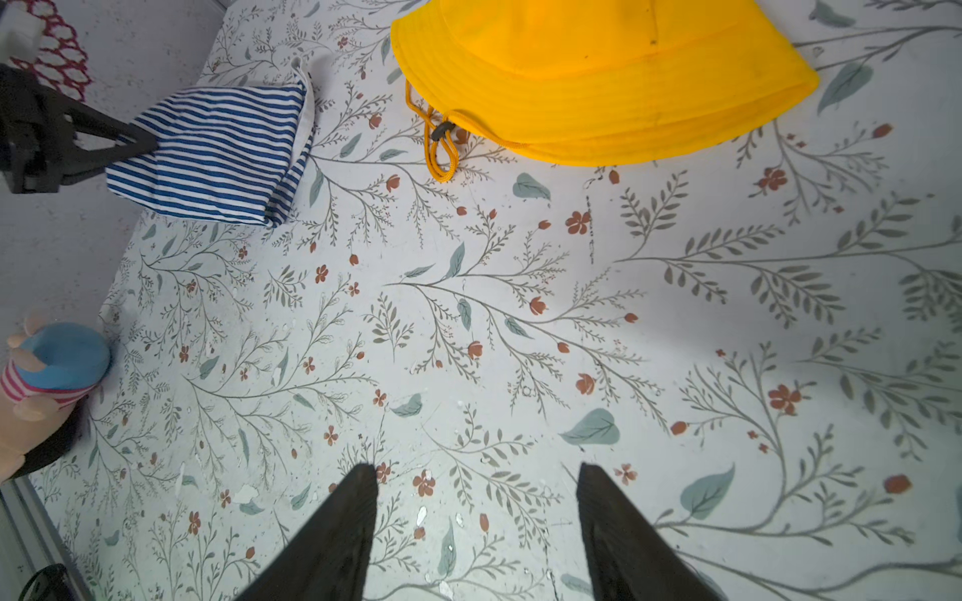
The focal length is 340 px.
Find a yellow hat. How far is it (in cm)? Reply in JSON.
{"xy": [599, 78], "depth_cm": 23.0}
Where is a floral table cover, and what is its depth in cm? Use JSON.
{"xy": [519, 311], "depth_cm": 23.5}
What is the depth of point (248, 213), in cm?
34.3
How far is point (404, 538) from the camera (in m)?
0.233
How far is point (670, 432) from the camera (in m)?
0.187
